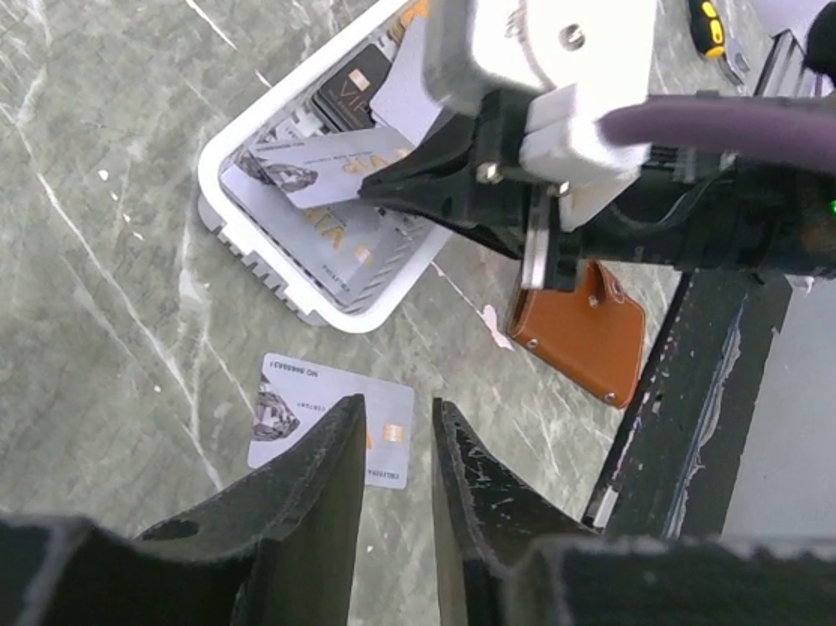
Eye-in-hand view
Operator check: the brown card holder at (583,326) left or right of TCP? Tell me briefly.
Right for the brown card holder.
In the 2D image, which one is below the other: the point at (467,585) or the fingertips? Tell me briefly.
In the 2D image, the point at (467,585) is below the fingertips.
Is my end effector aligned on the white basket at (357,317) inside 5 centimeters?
no
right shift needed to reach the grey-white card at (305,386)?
no
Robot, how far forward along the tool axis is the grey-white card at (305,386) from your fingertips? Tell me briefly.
Approximately 9.8 centimeters.
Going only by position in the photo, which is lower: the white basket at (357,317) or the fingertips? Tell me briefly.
The fingertips are lower in the photo.
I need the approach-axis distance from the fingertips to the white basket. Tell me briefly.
11.0 centimeters forward.
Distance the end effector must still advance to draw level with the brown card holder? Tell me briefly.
Estimated 19.2 centimeters.
